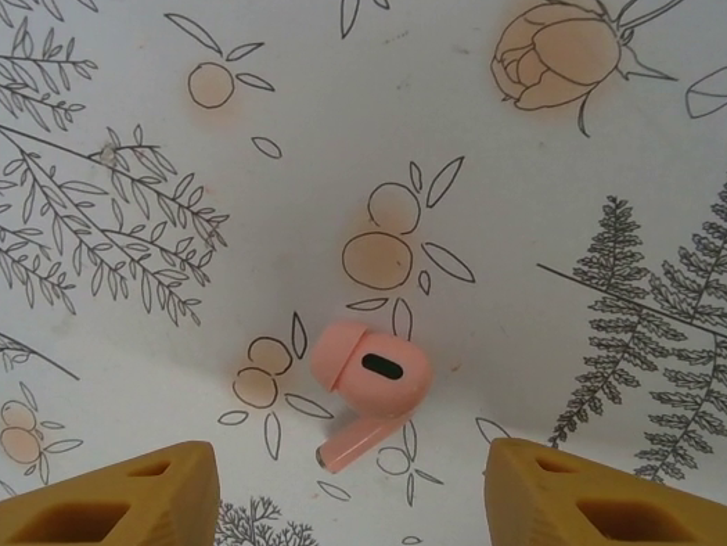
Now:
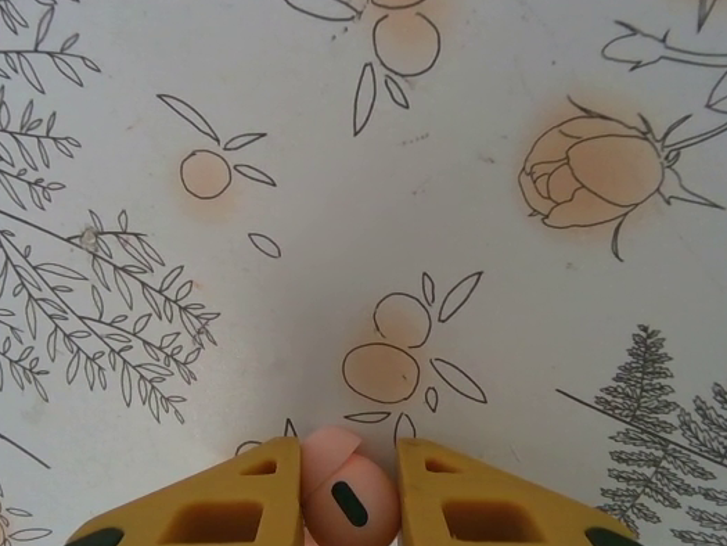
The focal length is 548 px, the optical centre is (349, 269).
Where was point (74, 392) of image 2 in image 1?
[99, 304]
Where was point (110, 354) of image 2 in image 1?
[130, 263]
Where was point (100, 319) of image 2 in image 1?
[120, 230]
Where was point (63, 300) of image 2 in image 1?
[86, 215]
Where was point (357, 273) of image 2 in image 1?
[351, 167]
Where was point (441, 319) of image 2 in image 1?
[428, 205]
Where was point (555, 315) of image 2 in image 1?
[532, 192]
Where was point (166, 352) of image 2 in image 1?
[182, 257]
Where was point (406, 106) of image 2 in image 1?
[387, 6]
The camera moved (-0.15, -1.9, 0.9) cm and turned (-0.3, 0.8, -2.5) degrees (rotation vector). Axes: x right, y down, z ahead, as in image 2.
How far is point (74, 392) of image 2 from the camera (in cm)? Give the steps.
In image 1: (99, 304)
Lens distortion: small
With the camera's turn undone = (99, 304) rotated by (0.3, -0.8, 2.5) degrees = (89, 290)
Shift in y = 290 − 392 = -102 px
Pixels from centre = 290 − 269 = 21 px
Depth = (focal length × move down − pixels from centre × move ahead) ÷ shift = (548 × (-1.9) − 21 × 0.9) ÷ (-102) = (-1041.2 − 18.9) ÷ (-102) = -1060.1 ÷ (-102) = 10.4 cm
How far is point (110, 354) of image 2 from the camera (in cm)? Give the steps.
In image 1: (130, 263)
Lens distortion: small
With the camera's turn undone = (130, 263) rotated by (0.3, -0.8, 2.5) degrees = (122, 250)
Shift in y = 250 − 354 = -104 px
Pixels from centre = 250 − 269 = -19 px
Depth = (focal length × move down − pixels from centre × move ahead) ÷ shift = (548 × (-1.9) − (-19) × 0.9) ÷ (-104) = (-1041.2 − (-17.1)) ÷ (-104) = -1024.1 ÷ (-104) = 9.8 cm
